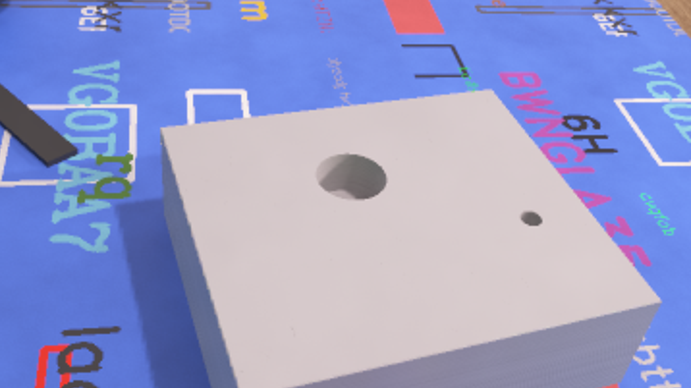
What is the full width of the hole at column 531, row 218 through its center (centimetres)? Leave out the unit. 0.9
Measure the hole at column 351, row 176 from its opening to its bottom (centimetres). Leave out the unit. 2.1
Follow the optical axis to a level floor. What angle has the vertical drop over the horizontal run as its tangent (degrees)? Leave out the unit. 41
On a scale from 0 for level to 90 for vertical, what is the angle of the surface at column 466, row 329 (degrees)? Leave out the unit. 0
